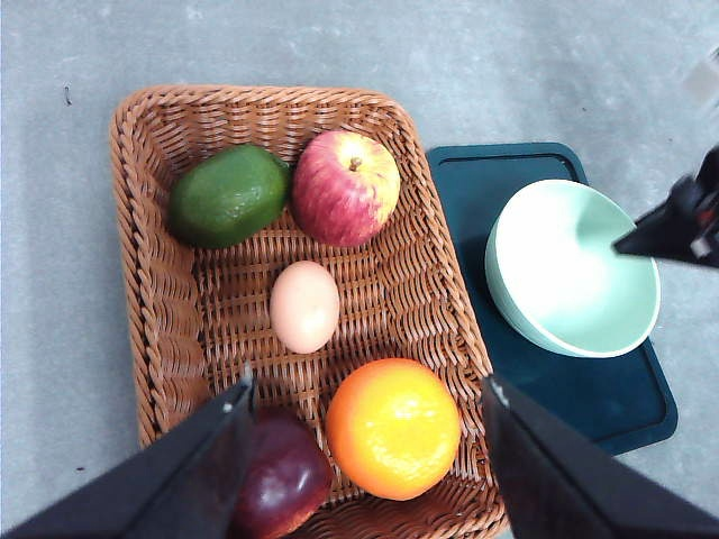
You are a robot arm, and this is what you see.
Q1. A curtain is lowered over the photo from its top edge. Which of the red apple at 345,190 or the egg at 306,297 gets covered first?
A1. The red apple.

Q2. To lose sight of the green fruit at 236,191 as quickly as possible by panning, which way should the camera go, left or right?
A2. Right.

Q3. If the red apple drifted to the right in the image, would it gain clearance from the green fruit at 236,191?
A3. Yes.

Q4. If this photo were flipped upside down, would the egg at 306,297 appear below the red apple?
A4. No.

